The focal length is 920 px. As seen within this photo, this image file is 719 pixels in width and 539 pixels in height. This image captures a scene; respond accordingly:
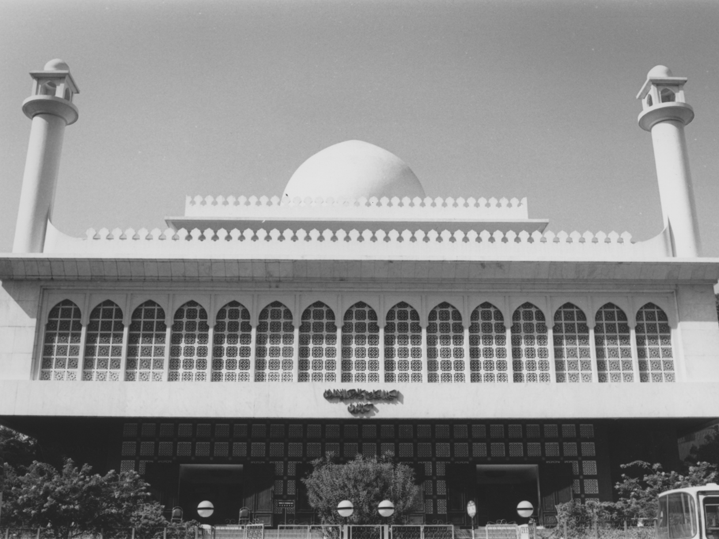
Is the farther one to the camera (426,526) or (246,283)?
(246,283)

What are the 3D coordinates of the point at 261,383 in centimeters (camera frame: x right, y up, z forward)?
(-218, -253, 2048)

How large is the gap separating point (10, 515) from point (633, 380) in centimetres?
1364

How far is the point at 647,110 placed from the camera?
23456mm

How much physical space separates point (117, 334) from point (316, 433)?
17.1 feet

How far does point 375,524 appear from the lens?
18.8 meters

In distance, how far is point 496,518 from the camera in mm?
26001

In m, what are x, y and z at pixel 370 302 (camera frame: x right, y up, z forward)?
(0.26, -0.76, 21.64)

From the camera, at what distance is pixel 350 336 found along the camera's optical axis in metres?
21.5

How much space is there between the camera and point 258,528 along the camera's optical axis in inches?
748

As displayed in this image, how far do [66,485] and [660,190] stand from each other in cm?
1552

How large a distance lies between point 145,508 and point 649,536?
33.5 feet

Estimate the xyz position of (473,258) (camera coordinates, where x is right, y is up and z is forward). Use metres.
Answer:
(2.61, 0.24, 21.14)

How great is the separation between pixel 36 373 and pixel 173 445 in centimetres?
354

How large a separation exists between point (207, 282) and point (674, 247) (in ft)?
36.7

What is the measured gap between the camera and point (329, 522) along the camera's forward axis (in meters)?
19.4

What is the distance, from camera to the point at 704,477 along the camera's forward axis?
19.8 metres

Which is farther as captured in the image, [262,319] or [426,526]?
[262,319]

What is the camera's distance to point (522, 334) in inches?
848

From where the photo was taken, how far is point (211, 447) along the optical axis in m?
21.6
